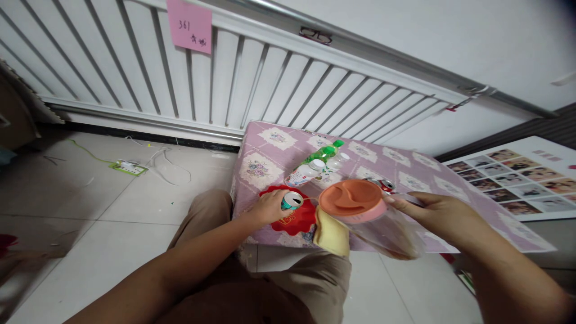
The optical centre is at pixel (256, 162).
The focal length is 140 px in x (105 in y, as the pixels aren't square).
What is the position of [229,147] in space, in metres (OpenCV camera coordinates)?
(-0.235, -0.168, 1.214)

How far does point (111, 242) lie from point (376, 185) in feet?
3.738

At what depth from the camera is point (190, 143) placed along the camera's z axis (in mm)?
1160

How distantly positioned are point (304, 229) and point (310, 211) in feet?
0.260

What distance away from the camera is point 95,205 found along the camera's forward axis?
2.432 feet

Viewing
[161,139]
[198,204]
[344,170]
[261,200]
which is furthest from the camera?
[161,139]

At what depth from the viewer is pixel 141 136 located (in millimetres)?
1084

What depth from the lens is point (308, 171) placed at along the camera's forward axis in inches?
17.37

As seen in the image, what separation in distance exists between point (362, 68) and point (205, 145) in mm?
1105

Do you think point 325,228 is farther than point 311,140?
No

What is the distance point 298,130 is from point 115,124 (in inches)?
47.53

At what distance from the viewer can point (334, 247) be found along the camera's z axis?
377 mm

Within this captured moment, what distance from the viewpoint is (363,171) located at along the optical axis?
74.8 centimetres

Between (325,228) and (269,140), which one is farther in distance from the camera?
(269,140)

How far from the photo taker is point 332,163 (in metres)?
0.519

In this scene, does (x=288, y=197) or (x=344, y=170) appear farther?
(x=344, y=170)

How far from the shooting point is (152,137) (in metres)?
1.082

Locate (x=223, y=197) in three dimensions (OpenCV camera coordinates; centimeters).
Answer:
(-11.7, 16.2, 50.0)

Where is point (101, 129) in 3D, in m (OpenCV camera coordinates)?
(-1.113, -0.317, 1.013)

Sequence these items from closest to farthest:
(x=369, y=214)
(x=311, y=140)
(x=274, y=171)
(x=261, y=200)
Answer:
(x=369, y=214) < (x=261, y=200) < (x=274, y=171) < (x=311, y=140)

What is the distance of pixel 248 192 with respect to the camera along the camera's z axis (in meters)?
0.473

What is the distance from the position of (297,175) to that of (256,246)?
644 mm

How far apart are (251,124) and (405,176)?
3.236 feet
